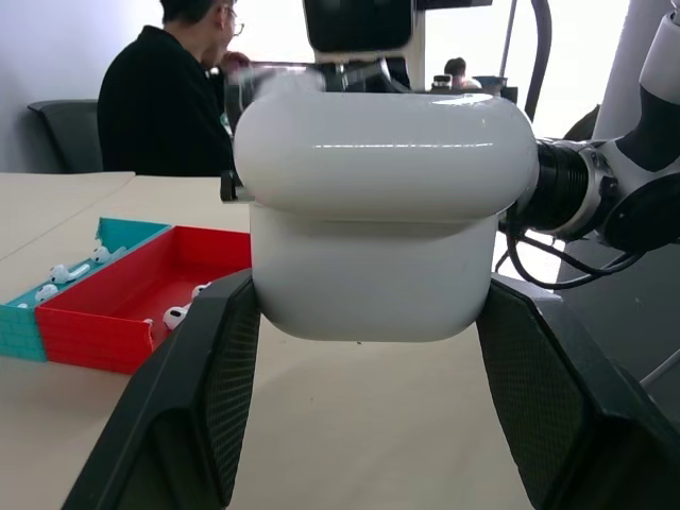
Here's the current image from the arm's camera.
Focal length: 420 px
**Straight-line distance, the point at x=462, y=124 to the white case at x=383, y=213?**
The point at x=462, y=124 and the white case at x=383, y=213 sit about 0.019 meters from each other.

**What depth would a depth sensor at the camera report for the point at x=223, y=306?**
The point at x=223, y=306 appears at a camera distance of 0.078 meters.

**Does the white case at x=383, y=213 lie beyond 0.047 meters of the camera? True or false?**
True

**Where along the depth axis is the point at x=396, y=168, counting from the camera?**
In this image, the depth of the point at x=396, y=168 is roughly 0.068 meters.

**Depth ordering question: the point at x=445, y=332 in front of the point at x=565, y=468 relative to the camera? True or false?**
False

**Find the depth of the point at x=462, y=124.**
The estimated depth of the point at x=462, y=124 from the camera is 0.068 meters.

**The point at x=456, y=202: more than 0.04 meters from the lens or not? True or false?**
True

